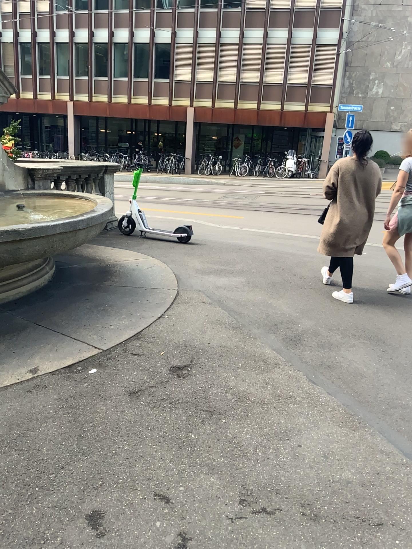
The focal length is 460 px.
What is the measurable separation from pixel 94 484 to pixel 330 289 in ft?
11.3

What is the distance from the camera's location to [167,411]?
8.40ft

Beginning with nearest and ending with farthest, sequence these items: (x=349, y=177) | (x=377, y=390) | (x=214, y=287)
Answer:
(x=377, y=390) < (x=349, y=177) < (x=214, y=287)

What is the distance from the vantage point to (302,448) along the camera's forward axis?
2312mm

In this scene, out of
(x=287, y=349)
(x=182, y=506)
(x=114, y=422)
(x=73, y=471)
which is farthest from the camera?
(x=287, y=349)

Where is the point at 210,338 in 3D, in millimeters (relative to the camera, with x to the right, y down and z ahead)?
(40, 546, 3547)

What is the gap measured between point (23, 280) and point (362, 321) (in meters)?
3.07

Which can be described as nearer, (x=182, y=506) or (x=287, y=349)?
(x=182, y=506)

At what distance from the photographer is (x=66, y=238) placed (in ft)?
12.5

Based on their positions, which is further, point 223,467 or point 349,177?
point 349,177

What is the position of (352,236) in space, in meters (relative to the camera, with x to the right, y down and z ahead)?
(1.42, -0.32, 4.43)

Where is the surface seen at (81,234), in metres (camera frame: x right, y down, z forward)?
(-1.07, -0.30, 3.97)

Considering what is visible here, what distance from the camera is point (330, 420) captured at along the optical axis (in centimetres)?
257

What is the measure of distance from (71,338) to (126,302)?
85 cm

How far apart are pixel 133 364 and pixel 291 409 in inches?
42.6

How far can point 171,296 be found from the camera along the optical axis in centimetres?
438

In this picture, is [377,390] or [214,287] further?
[214,287]

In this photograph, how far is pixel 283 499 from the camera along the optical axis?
1.97 m

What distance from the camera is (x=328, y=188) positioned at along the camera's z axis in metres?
4.49

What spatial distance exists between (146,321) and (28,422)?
58.5 inches

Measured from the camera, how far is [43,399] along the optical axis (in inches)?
102

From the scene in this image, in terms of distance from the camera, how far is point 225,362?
10.4 feet

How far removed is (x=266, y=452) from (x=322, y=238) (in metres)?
2.74
